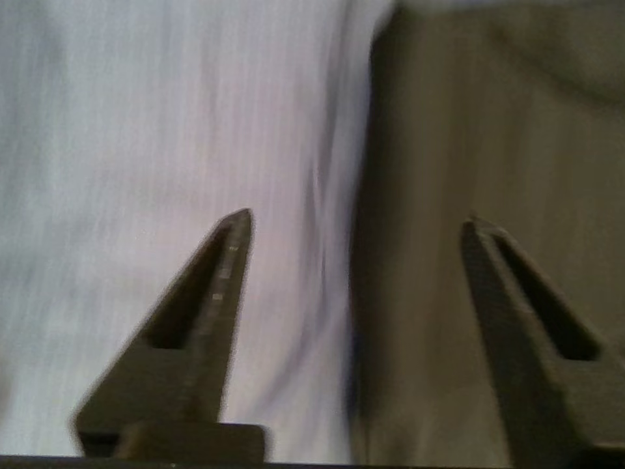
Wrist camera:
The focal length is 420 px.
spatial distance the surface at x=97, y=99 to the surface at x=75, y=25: 4 cm
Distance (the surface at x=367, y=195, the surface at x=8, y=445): 25 cm
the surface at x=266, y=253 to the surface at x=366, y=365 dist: 11 cm
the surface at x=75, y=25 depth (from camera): 21 cm
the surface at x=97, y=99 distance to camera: 22 cm
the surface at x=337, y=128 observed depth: 25 cm
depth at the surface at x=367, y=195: 27 cm
